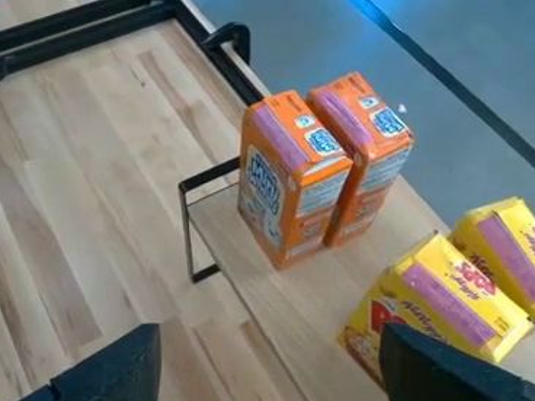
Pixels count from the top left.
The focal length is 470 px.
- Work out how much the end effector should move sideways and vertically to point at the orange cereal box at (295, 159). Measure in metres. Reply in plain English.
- Pointing the fingers straight at the orange cereal box at (295, 159) calls for a shift of 0.029 m to the right and 0.012 m up.
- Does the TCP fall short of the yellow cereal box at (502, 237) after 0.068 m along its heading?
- yep
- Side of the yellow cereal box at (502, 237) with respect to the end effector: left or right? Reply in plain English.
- Measured against the claw, the yellow cereal box at (502, 237) lies right.
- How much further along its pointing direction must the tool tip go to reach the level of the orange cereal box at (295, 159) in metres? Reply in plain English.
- Depth-wise, along the approach, the orange cereal box at (295, 159) lies in front of the fingers by 0.203 m.
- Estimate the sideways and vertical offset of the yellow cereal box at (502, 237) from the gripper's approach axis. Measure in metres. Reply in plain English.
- The alignment correction needed for the yellow cereal box at (502, 237) in gripper coordinates is 0.146 m to the right and 0.027 m down.
